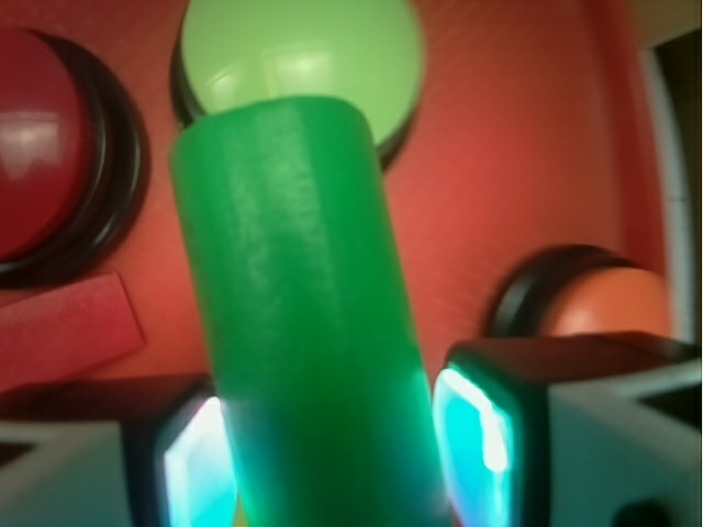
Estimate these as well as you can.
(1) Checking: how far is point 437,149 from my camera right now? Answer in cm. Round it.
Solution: 15
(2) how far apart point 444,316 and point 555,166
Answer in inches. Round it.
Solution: 3
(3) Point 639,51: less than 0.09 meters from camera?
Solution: no
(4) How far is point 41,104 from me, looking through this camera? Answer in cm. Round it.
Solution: 9
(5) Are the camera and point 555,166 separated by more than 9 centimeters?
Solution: yes
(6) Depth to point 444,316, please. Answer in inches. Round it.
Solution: 6
